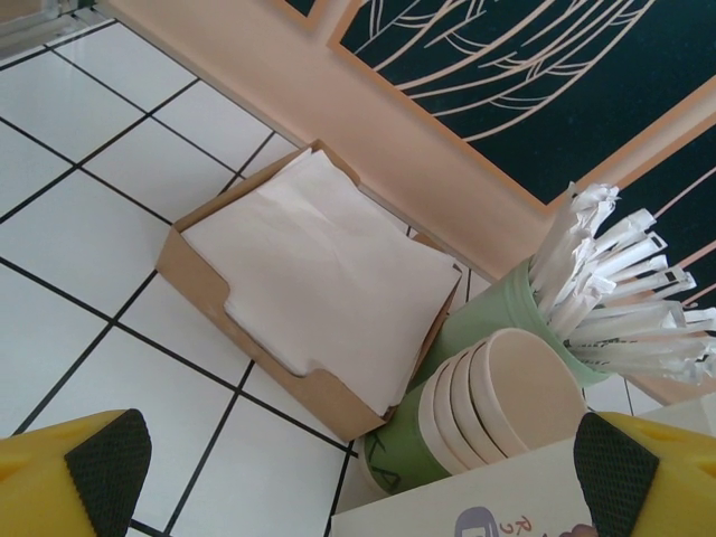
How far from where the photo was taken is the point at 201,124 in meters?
0.456

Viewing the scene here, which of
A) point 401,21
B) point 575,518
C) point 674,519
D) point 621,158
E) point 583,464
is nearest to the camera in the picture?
point 674,519

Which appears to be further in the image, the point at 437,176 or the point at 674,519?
the point at 437,176

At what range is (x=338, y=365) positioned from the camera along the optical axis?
33.4 centimetres

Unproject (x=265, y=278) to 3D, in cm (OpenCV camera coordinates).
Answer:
(-7.0, 0.5, 34.4)

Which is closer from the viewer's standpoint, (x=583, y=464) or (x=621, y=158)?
(x=583, y=464)

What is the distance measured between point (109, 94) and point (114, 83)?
0.020m

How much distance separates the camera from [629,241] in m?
0.348

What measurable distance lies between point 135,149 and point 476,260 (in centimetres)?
43.3

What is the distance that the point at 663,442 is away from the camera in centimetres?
7.6

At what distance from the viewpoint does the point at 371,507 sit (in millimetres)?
274

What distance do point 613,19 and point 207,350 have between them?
45.7 centimetres

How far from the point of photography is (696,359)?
27.3cm

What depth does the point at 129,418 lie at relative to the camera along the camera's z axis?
0.088 meters

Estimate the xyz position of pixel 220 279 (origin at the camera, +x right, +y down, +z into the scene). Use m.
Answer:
(-0.094, 0.006, 0.309)

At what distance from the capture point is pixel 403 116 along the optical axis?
0.508 metres

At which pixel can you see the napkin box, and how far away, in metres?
[302, 291], 0.356 metres

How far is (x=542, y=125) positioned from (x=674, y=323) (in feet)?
0.945
